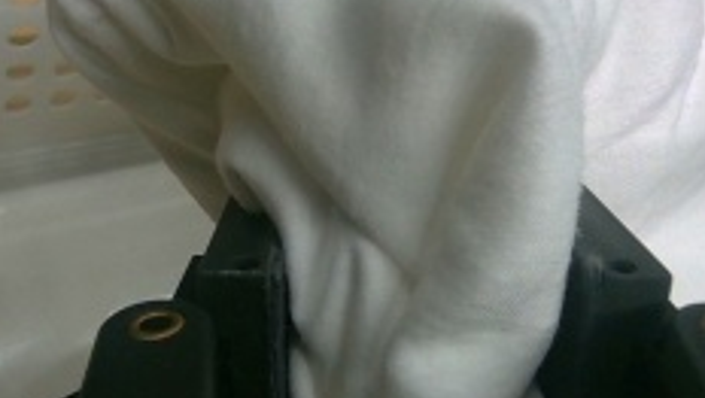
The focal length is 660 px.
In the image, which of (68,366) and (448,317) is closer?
(448,317)

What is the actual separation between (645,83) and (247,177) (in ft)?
0.206

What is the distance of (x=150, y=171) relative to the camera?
0.828ft

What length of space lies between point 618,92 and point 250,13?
0.191 feet

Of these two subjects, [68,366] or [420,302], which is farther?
[68,366]

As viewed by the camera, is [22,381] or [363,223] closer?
[363,223]

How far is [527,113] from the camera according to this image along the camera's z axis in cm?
6.9

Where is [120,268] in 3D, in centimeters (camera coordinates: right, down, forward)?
(-8.1, 2.4, 22.7)

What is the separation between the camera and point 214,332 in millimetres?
72

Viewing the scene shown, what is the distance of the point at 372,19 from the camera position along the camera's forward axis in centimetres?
7.4

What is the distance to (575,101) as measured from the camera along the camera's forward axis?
7.0 centimetres

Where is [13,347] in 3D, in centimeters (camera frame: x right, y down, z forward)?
(-10.3, 4.5, 19.9)

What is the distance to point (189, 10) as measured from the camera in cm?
7.9

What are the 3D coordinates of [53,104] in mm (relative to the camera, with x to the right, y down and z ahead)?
(-103, -32, 225)

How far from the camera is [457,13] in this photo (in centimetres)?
7.0

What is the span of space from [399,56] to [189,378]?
1.59 inches

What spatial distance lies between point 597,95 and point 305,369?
0.059 m

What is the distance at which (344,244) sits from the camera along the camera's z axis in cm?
8.2

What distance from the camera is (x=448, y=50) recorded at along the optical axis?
7.1 centimetres

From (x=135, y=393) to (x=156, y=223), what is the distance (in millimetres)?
190
